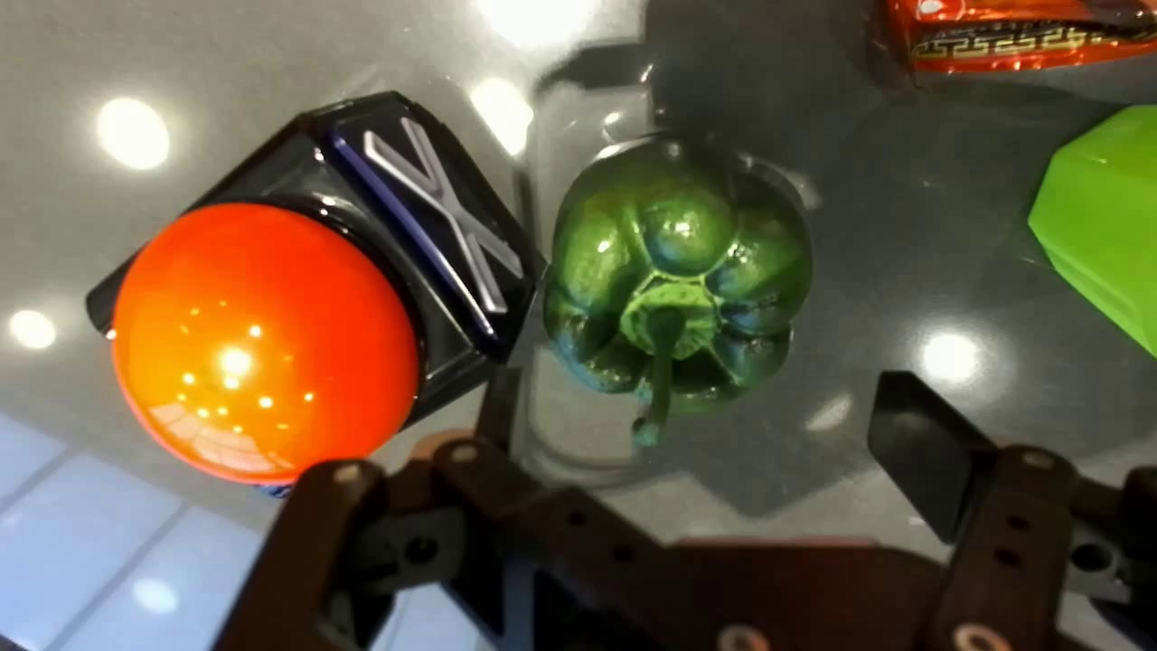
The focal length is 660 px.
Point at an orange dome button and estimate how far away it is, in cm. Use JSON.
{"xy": [267, 346], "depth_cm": 18.1}
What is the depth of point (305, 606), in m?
0.081
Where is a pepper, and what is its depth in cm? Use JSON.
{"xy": [681, 281], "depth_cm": 19.6}
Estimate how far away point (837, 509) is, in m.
0.310
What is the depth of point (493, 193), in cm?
26.3
